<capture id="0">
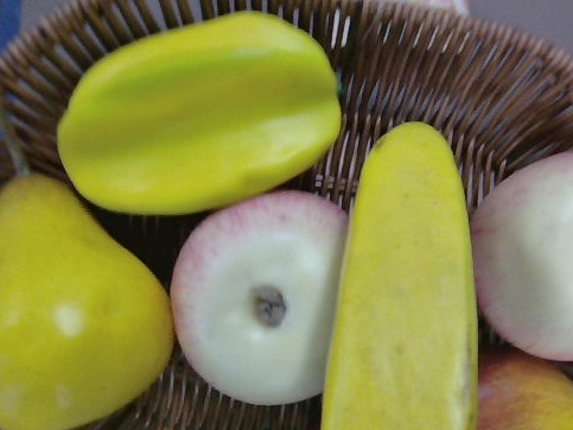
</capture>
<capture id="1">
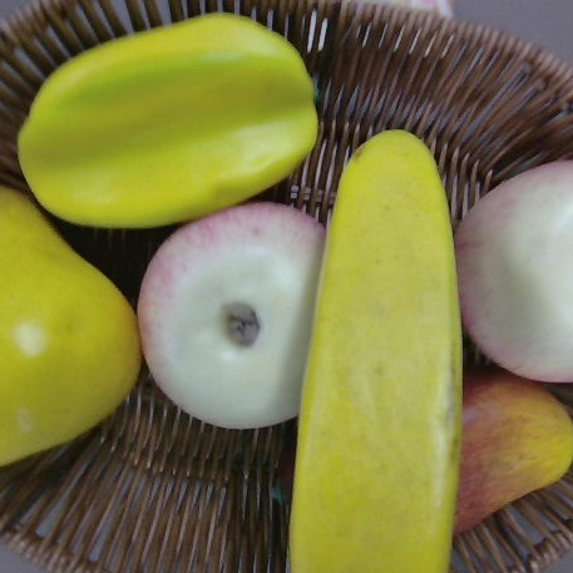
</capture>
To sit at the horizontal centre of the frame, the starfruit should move right.
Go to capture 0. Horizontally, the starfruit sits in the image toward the left.
